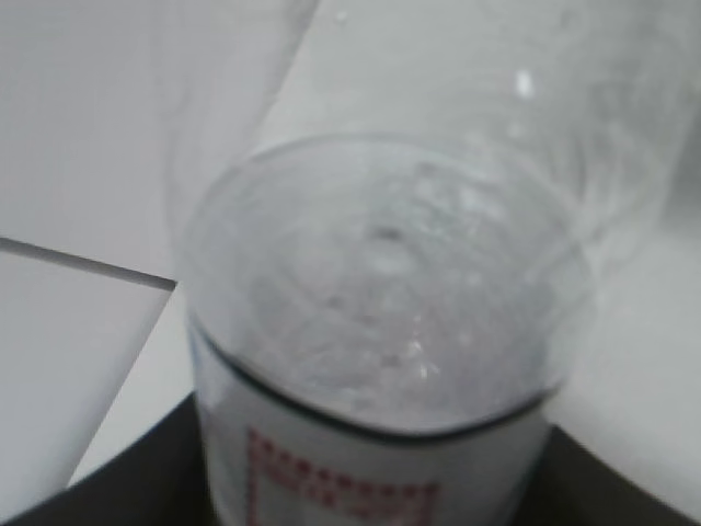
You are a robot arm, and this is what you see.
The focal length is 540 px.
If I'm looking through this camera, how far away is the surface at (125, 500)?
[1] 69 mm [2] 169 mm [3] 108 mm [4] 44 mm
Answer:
[1]
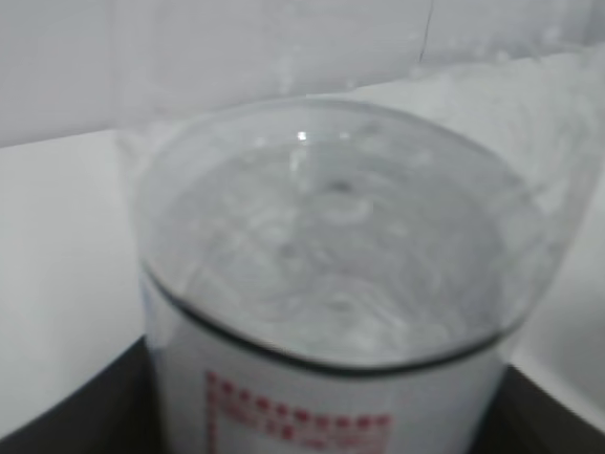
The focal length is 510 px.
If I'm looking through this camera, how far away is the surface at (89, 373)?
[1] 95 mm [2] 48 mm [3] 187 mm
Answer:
[3]
